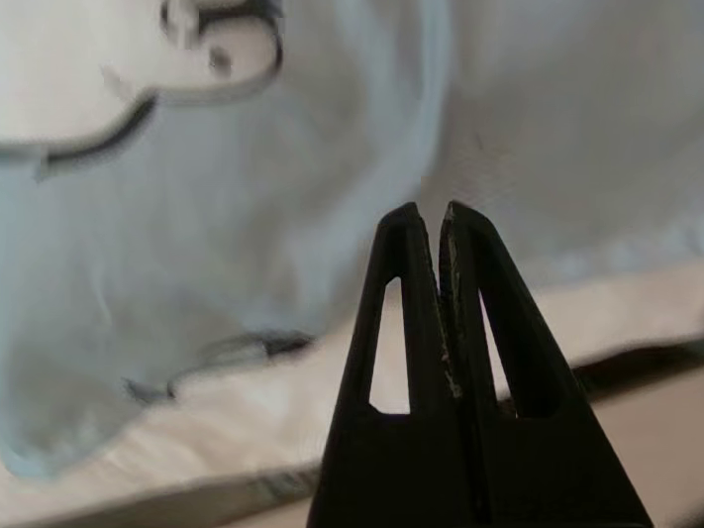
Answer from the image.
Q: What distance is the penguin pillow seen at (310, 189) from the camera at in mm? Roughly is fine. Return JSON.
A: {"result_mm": 185}
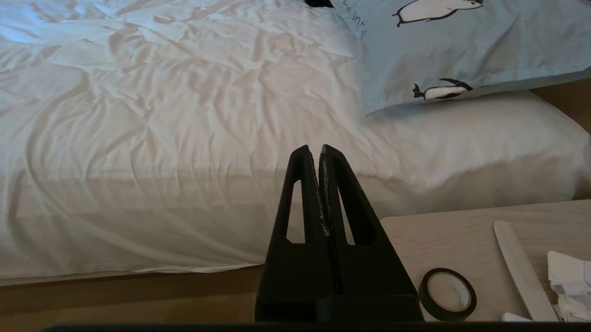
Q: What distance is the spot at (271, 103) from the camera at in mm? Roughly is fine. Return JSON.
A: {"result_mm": 490}
